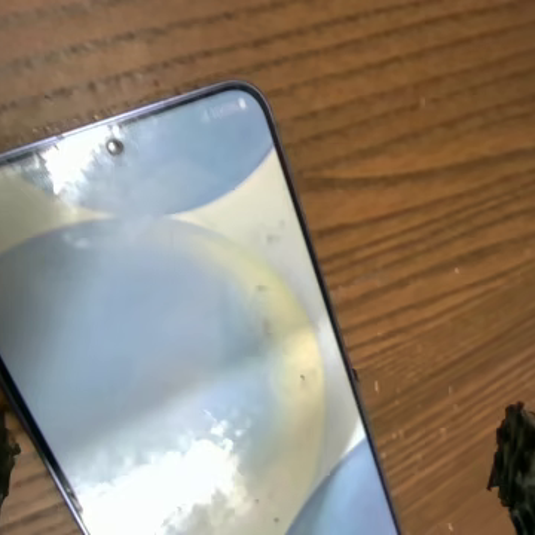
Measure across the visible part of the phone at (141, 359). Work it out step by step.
Actual size ≈ 8.2 cm
Edges: (10, 401), (328, 301)
Apparent size = √((328 − 10)² + (401 − 301)²) = 333 px
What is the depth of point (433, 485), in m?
0.165
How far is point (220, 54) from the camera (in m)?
0.115
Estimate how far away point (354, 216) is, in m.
0.138
